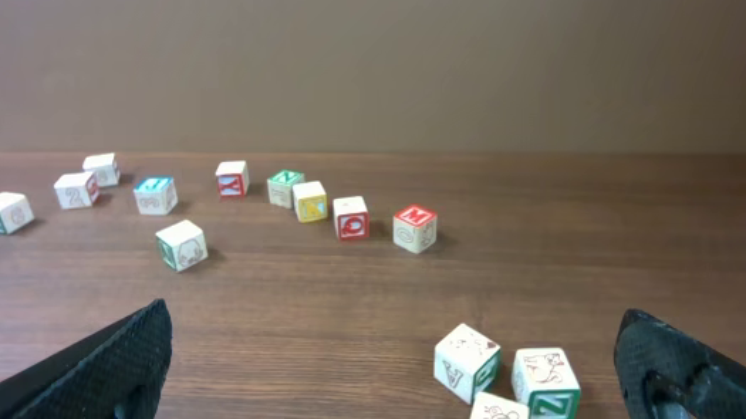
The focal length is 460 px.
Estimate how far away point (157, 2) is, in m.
0.563
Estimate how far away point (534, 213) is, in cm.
49.5
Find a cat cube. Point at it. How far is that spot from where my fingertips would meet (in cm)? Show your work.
Where the fingertips would meet: at (392, 331), depth ≈ 9.5 cm
Cat cube: at (465, 369), depth ≈ 28.1 cm
Forward = object depth − fingertip depth = 28.1 − 9.5 = 18.6 cm
Right of the fingertips ≈ 4.4 cm
Down from the fingertips ≈ 9.2 cm
Distance = √(forward² + right² + down²) = √(18.6² + 4.4² + 9.2²) = 21.2 cm
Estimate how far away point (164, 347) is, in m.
0.093
